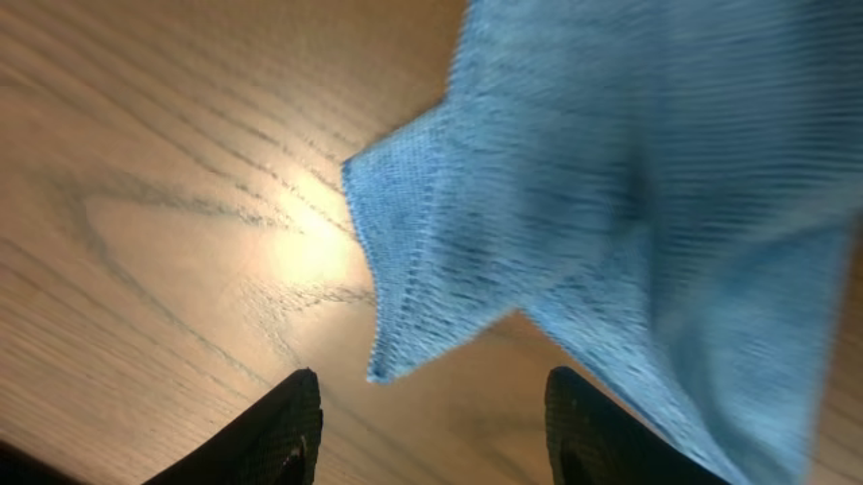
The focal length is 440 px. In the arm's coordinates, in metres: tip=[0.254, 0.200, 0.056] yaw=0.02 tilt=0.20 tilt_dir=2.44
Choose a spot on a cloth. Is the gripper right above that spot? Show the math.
Cloth: pixel (618, 193)
Spot straight below the gripper: (453, 293)
Offset right in the picture ≈ 0.049 m
Offset up in the picture ≈ 0.037 m
Picture right, in the arm's axes = (cos(yaw), sin(yaw)) = (cos(0.02), sin(0.02)) = (1.000, 0.020)
Picture up, in the arm's axes = (-sin(yaw), cos(yaw)) = (-0.020, 1.000)
Move = offset right * picture right + offset up * picture up = 0.049 * (1.000, 0.020) + 0.037 * (-0.020, 1.000) = (0.048, 0.038) m
New position = tip + move = (0.254, 0.200) + (0.048, 0.038) = (0.302, 0.238) m
Length of the move = sqrt(0.048^2 + 0.038^2) = 0.061 m
Lined up (within 0.02 m)? 0.061 >= 0.02, so no
